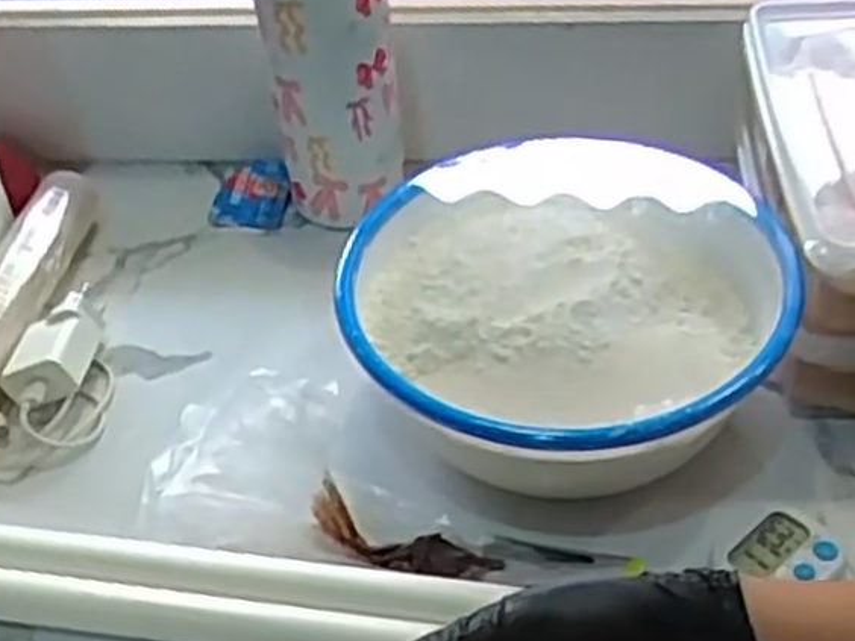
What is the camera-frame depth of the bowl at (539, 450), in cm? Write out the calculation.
Opposite edges: (335, 315), (801, 315)
Real size across the view: about 28.0 cm
Size in the image = 801 - 335 = 466 px
Focal length: about 1120 px
Depth = focal length * real size / size in the image = 1120 * 28.0 / 466 = 67.3 cm
